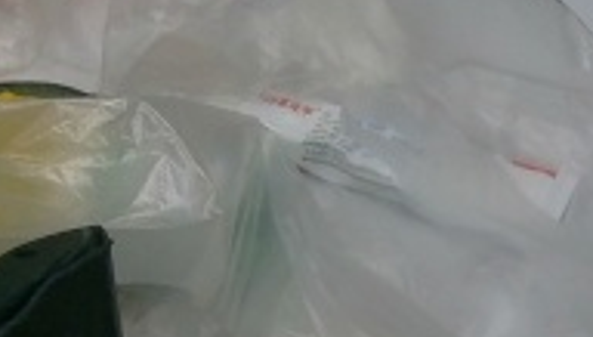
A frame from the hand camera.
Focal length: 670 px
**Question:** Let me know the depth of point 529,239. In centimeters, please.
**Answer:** About 19.1 cm.

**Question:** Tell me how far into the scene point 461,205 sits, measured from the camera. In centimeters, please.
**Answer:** About 20.0 cm.

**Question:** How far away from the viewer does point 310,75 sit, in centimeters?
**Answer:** About 28.3 cm.

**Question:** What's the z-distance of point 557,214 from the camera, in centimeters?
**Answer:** About 19.7 cm.

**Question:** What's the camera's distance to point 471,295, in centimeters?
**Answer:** About 17.6 cm.

